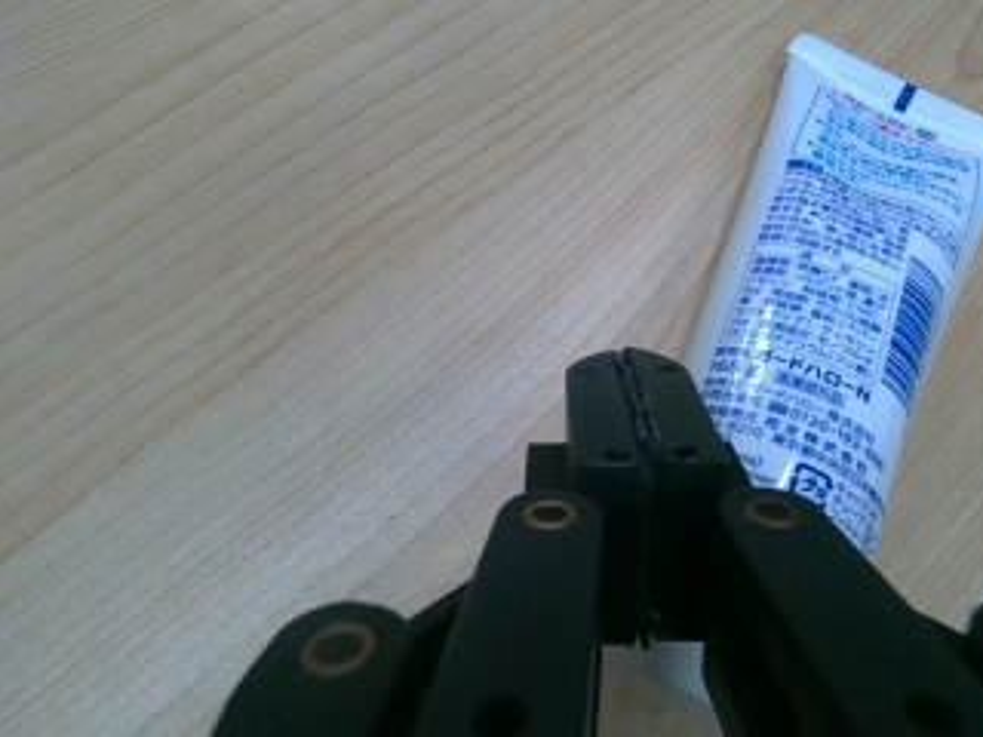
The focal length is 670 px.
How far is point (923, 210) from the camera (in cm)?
14.2
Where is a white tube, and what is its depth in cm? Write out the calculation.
Pixel: (883, 170)
Opposite edges: (727, 254), (937, 331)
Span in pixels = √((937 - 727)² + (331 - 254)²) = 224 px
Physical span ≈ 4.5 cm
Depth = focal length · physical span / span in pixels = 670 · 4.5 / 224 = 13.5 cm
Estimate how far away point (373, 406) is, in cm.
13.6
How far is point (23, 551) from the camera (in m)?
0.123
